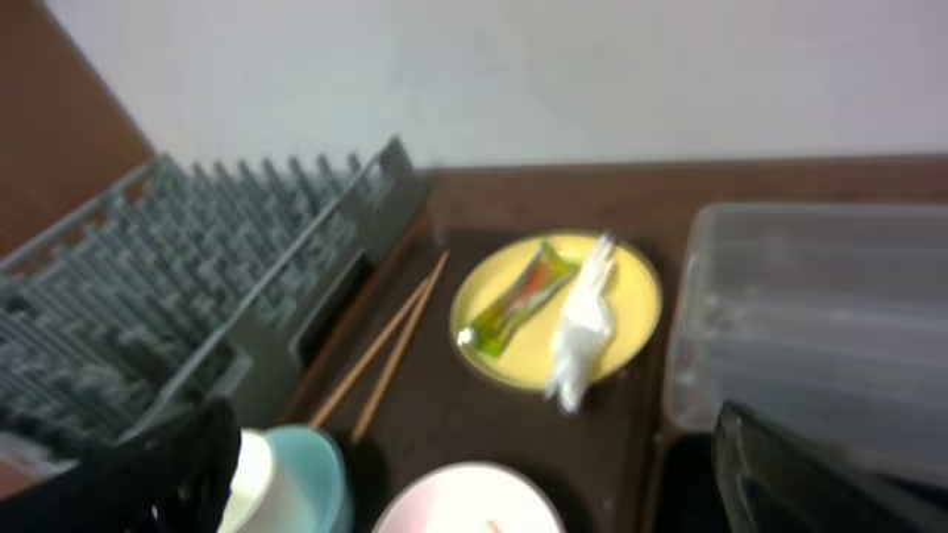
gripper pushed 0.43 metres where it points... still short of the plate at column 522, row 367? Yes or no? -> no
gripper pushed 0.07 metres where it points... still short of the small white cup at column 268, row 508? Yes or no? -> yes
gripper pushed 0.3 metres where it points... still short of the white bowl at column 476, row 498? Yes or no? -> no
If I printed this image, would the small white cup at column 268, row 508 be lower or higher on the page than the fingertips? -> In the image, the small white cup at column 268, row 508 appears lower than the fingertips.
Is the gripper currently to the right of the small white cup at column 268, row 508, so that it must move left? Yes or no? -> yes
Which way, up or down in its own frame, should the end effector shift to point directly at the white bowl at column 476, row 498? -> You'd move down.
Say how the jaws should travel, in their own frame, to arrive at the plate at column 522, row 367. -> The gripper should go 43 millimetres right, 178 millimetres down and 264 millimetres forward.
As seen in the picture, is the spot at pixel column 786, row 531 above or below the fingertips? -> The spot at pixel column 786, row 531 appears below the fingertips in the picture.
